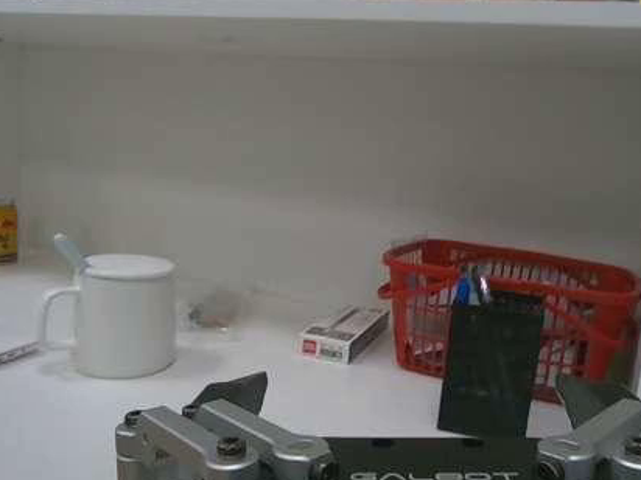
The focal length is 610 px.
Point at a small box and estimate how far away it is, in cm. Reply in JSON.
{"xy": [339, 337], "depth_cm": 63.6}
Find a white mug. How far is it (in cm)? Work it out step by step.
Location: (122, 294)
Endpoints: (106, 255), (106, 376)
Size in the image = 376 - 255 = 121 px
Real size ≈ 10.9 cm
Distance from the camera = focal length · real size / size in the image = 610 · 10.9 / 121 = 55.0 cm
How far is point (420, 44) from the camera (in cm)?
60.2
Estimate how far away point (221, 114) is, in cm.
85.5
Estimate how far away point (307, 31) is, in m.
0.595
